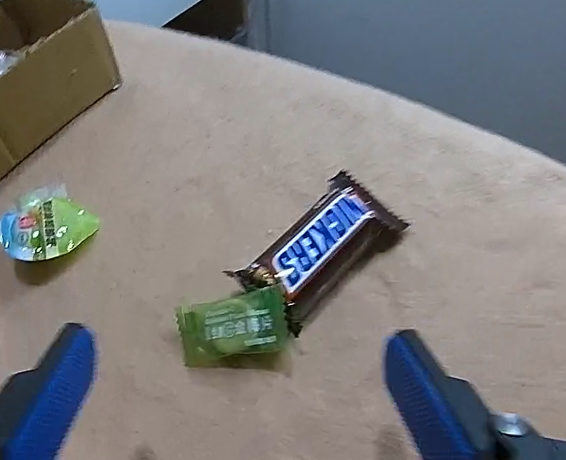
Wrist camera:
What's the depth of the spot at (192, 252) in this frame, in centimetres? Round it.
Its depth is about 20 cm.
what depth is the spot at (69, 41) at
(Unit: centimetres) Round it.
Approximately 23 cm.
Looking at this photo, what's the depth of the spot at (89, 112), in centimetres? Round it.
27 cm, roughly.
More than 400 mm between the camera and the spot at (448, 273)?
No
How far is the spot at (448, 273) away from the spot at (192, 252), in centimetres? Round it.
Around 12 cm.
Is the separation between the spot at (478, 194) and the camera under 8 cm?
No
